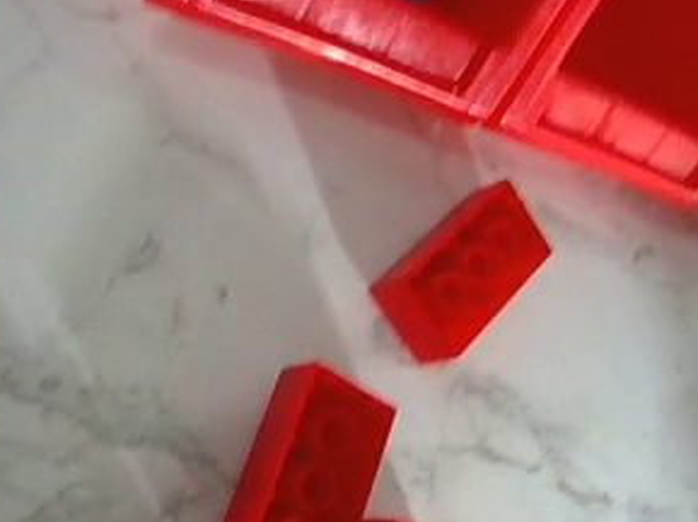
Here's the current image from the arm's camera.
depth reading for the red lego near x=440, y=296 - 30 centimeters
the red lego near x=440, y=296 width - 4 centimeters
